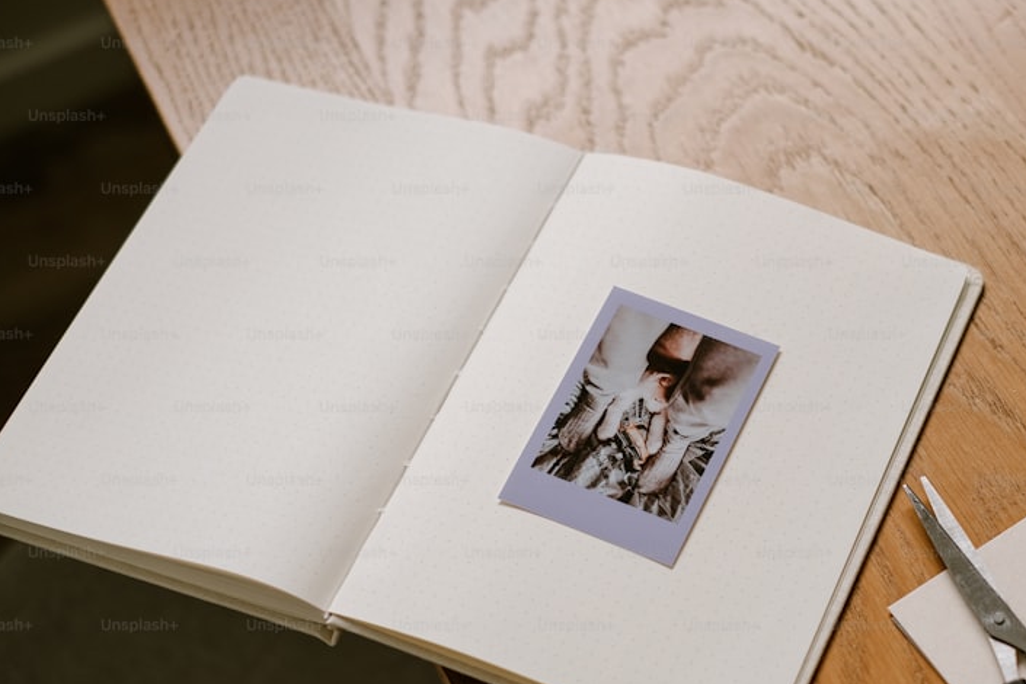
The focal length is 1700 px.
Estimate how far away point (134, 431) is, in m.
0.552
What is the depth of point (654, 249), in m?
0.571
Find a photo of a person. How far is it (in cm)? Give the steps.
Pixel: (639, 424)
Edge pixels: (569, 526), (715, 322)
Size in the image = √((715 − 569)² + (526 − 322)²) = 251 px
Actual size ≈ 8.0 cm
Distance from the camera = focal length × actual size / size in the image = 1700 × 8.0 / 251 = 54.2 cm
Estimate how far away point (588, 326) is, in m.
0.559
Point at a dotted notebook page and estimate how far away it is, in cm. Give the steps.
Pixel: (758, 501)
Edge pixels: (510, 671), (846, 226)
Size in the image = √((846 − 510)² + (671 − 226)²) = 558 px
Actual size ≈ 17.6 cm
Distance from the camera = focal length × actual size / size in the image = 1700 × 17.6 / 558 = 53.6 cm
